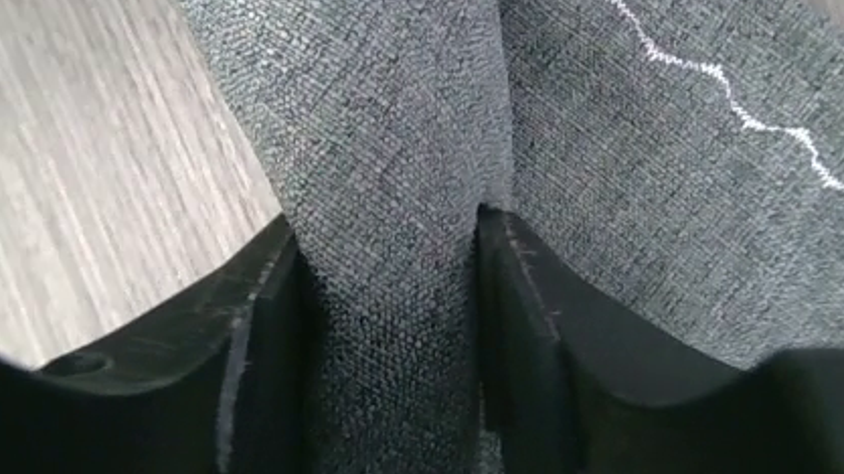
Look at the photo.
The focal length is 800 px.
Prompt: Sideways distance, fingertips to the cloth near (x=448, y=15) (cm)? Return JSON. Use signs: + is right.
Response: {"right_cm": 0.8}

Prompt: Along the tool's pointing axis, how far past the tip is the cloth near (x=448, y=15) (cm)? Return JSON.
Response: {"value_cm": 1.3}

